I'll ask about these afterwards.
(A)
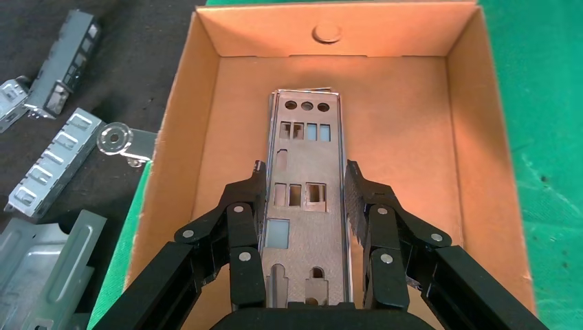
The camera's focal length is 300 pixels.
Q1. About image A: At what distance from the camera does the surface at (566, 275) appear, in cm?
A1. 17 centimeters.

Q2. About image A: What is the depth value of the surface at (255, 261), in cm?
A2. 9 centimeters.

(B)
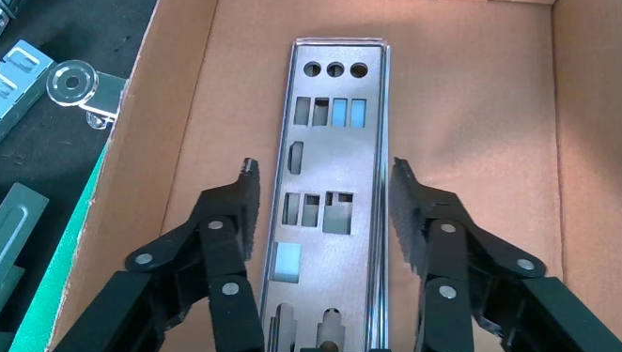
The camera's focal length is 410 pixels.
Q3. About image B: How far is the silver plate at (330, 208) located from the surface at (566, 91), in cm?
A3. 13 centimeters.

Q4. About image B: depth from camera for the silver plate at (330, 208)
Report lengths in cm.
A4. 19 centimeters.

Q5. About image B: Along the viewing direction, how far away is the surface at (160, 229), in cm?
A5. 20 centimeters.

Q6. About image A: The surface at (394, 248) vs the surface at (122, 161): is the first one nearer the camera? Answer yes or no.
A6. Yes.

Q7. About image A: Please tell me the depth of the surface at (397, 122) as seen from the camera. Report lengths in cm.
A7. 22 centimeters.

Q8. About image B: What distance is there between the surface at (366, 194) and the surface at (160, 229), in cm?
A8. 10 centimeters.

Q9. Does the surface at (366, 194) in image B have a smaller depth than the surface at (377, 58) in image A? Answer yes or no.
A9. Yes.

